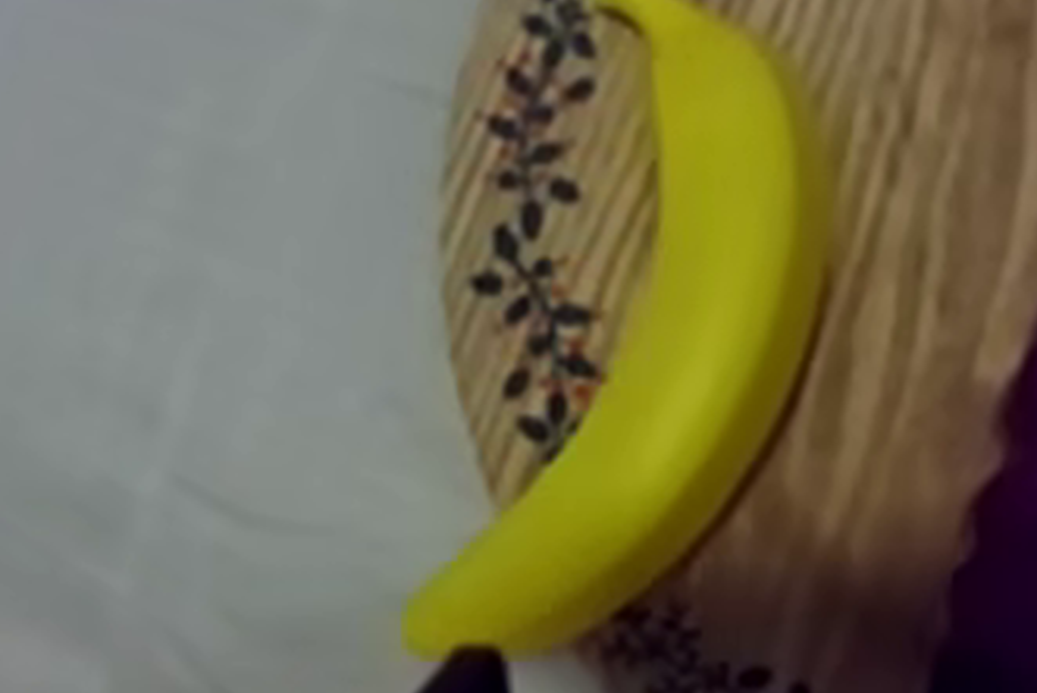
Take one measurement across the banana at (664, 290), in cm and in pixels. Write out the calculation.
Actual size ≈ 13.2 cm
Edge pixels: (558, 643), (742, 36)
Apparent size = √((742 − 558)² + (643 − 36)²) = 634 px
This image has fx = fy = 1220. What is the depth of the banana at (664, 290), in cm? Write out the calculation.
Depth = focal length × actual size / apparent size = 1220 × 13.2 / 634 = 25.4 cm
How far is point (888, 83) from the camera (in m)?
0.26
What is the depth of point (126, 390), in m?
0.33
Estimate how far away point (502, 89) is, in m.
0.28
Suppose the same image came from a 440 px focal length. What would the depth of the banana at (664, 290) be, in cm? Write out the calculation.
Depth = focal length × actual size / apparent size = 440 × 13.2 / 634 = 9.2 cm
